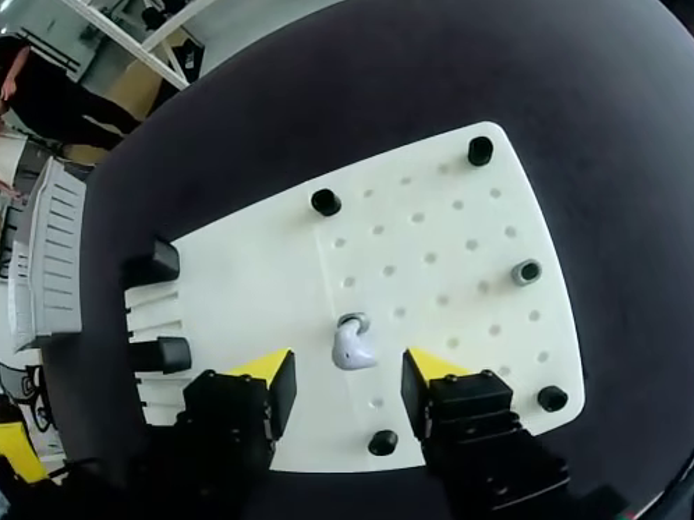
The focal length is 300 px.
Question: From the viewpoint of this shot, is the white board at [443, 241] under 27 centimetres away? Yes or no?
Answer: yes

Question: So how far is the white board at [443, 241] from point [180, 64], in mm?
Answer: Somewhere around 1769 millimetres.

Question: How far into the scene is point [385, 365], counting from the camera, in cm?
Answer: 13 centimetres or so.

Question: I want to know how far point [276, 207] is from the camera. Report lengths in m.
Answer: Roughly 0.16 metres.

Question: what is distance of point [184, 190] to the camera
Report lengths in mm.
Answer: I'd say 201 millimetres.

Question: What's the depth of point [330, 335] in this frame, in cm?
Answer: Somewhere near 14 centimetres.

